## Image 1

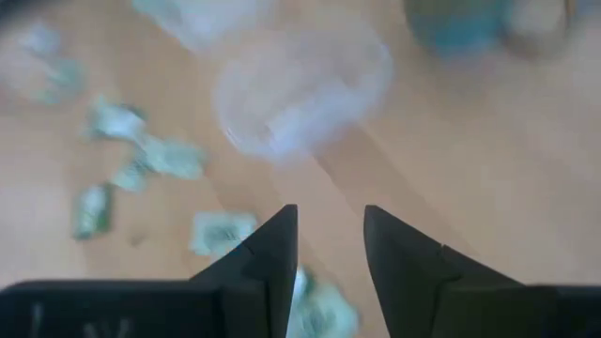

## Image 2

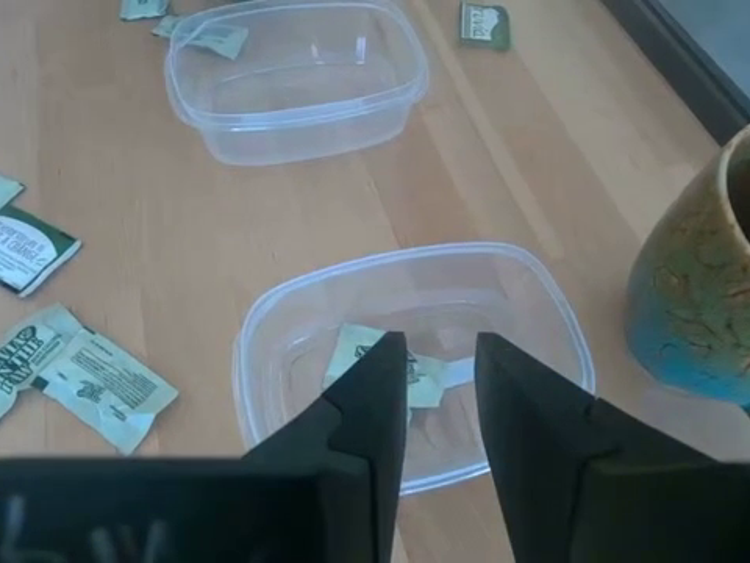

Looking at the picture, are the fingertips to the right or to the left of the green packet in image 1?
right
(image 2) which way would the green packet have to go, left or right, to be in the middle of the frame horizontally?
right
